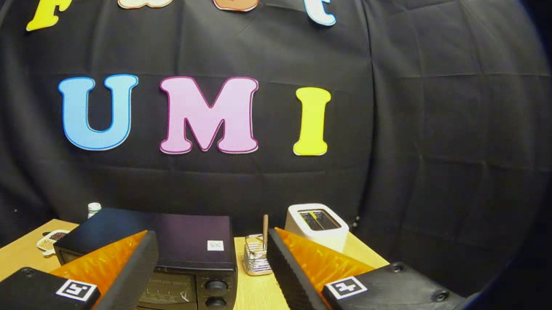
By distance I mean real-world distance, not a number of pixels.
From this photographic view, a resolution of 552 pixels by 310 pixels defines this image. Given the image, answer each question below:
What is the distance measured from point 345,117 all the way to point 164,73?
2.519 feet

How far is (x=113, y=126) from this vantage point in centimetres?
68.2

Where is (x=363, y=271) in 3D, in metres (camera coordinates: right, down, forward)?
(0.045, 0.062, 0.094)

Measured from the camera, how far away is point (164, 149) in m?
0.760

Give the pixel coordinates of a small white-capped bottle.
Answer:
[94, 210]

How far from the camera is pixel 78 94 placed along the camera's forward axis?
60.8cm

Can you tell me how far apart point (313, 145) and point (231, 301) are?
74.0cm

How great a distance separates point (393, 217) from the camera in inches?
39.46

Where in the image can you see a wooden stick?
(266, 227)

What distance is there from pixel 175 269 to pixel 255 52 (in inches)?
33.22

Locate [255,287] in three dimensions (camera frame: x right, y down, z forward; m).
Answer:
(-0.024, 0.362, 0.490)

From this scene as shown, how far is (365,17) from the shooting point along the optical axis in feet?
3.379

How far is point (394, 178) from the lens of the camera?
1014 mm

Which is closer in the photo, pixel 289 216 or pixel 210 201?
pixel 289 216

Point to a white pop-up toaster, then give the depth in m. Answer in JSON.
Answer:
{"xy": [316, 224], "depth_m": 0.562}

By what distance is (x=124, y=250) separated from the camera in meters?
0.102

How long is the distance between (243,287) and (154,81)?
0.787 meters

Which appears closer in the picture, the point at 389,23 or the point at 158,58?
the point at 158,58

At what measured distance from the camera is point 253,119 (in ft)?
2.832

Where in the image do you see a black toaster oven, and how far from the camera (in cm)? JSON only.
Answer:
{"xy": [172, 258], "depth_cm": 33.0}
